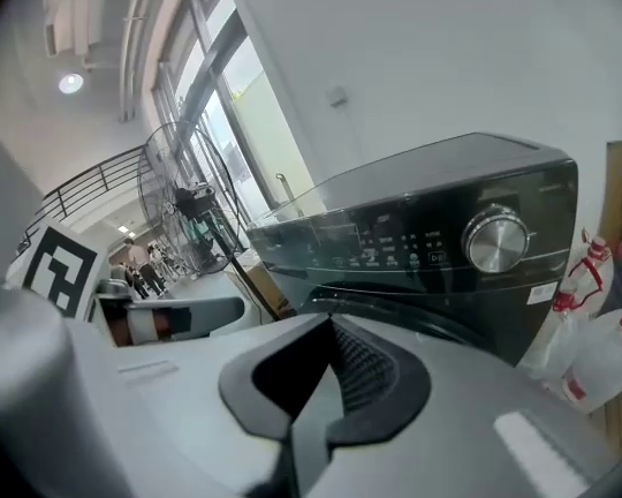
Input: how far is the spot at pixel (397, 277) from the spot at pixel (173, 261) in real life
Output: ~4781 millimeters
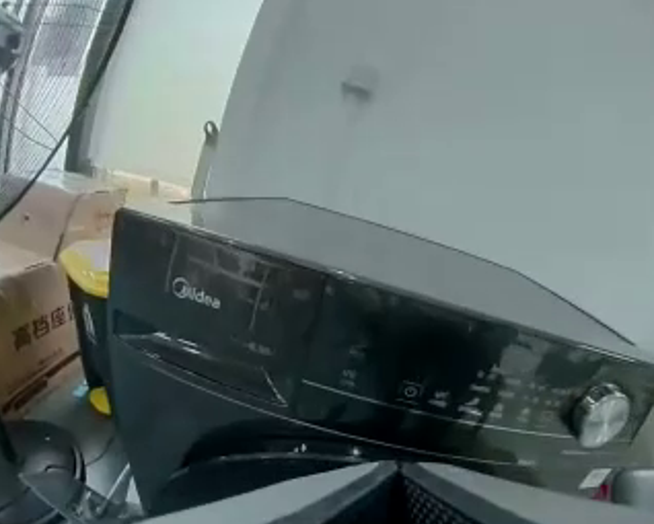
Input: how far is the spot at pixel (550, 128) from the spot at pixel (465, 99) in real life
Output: ~282 millimeters
